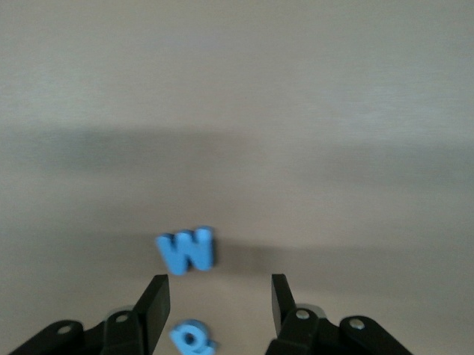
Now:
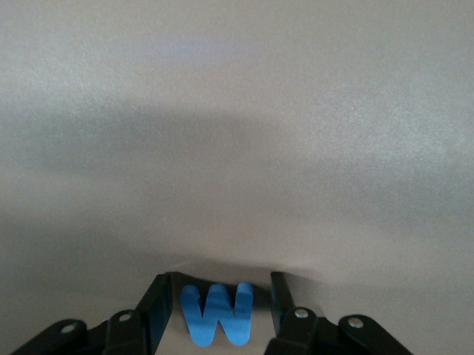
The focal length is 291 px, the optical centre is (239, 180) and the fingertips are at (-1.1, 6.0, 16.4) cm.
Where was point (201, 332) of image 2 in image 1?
[175, 260]
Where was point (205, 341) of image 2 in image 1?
[179, 268]
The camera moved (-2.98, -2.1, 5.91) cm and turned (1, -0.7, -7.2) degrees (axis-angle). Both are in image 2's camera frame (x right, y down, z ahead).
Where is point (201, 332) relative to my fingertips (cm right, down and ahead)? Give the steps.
Same point in image 1: (175, 260)
Lens distortion: small
Without the rotation = (175, 260) rotated by (-1, 0.7, 7.2) degrees = (169, 257)
Disparity in y = 257 - 332 = -75 px
Pixels from centre = 257 - 180 = 77 px
Depth = (focal length × move down - pixels from centre × move ahead) / disparity = (291 × (-2.1) - 77 × 5.91) / (-75) = (-611.1 - 455.07) / (-75) = -1066.17 / (-75) = 14.2 cm
Right of the camera = (x - centre x) × depth / focal length = (201 - 239) × 14.2 / 291 = -1.9 cm
Down from the camera = (y - centre y) × depth / focal length = (332 - 180) × 14.2 / 291 = 7.4 cm
From the fingertips = (right, down, depth) - fingertips = (-1.9, 7.4, 14.2) - (-1.1, 6.0, 16.4) = (-0.8, 1.4, -2.2) cm
If I closed now, would that point be between the fingertips? maybe
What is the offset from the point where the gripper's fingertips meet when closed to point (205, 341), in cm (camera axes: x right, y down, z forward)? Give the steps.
Same point in image 1: (179, 268)
Lens distortion: small
Without the rotation = (179, 268) rotated by (-1, 0.7, 7.2) degrees = (171, 265)
Disparity in y = 265 - 341 = -76 px
Pixels from centre = 265 - 180 = 85 px
Depth = (focal length × move down - pixels from centre × move ahead) / disparity = (291 × (-2.1) - 85 × 5.91) / (-76) = (-611.1 - 502.35) / (-76) = -1113.45 / (-76) = 14.7 cm
Right of the camera = (x - centre x) × depth / focal length = (205 - 239) × 14.7 / 291 = -1.7 cm
Down from the camera = (y - centre y) × depth / focal length = (341 - 180) × 14.7 / 291 = 8.1 cm
From the fingertips = (right, down, depth) - fingertips = (-1.7, 8.1, 14.7) - (-1.1, 6.0, 16.4) = (-0.6, 2.1, -1.7) cm
If I closed now, would that point be between the fingertips? no
